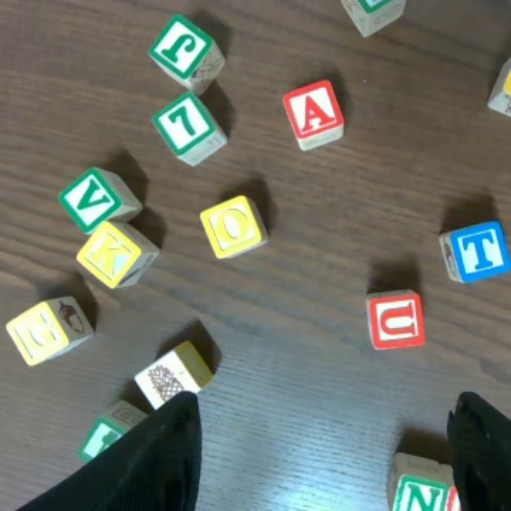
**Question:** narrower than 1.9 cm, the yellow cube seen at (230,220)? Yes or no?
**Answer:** No.

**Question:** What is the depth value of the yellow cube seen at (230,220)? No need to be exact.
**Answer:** 27 cm.

